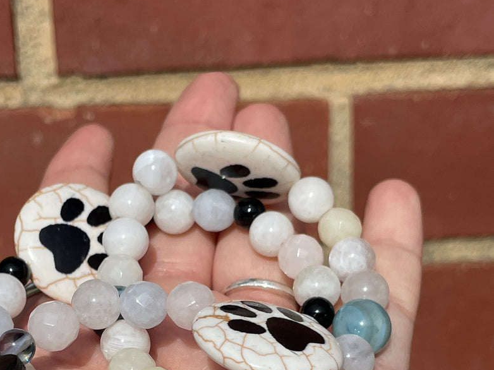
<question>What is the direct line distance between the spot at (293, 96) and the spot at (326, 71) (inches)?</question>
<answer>About 0.3 inches.</answer>
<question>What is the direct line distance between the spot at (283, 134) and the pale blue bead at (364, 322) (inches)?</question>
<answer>About 1.9 inches.</answer>
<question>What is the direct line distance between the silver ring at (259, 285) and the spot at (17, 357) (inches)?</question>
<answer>About 2.0 inches.</answer>
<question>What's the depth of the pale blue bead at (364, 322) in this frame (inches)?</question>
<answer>About 7.6 inches.</answer>
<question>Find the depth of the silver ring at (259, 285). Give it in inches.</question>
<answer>About 8.2 inches.</answer>
